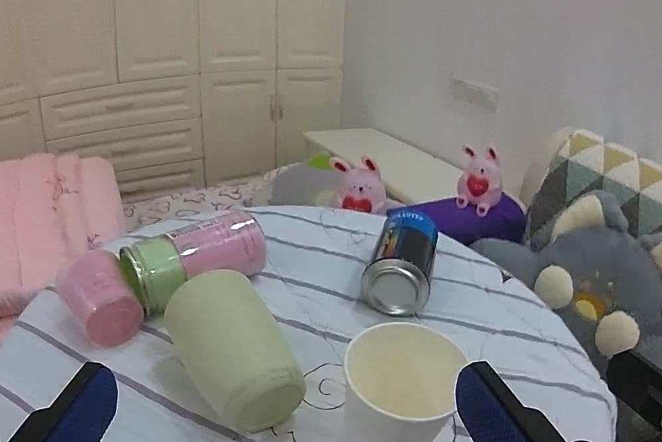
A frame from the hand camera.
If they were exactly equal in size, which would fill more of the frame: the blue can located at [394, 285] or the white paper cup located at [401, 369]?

The white paper cup

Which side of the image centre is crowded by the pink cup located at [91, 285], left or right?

Left

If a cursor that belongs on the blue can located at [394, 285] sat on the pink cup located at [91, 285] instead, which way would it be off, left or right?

Left

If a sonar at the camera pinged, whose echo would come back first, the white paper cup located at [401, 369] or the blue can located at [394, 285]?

The white paper cup

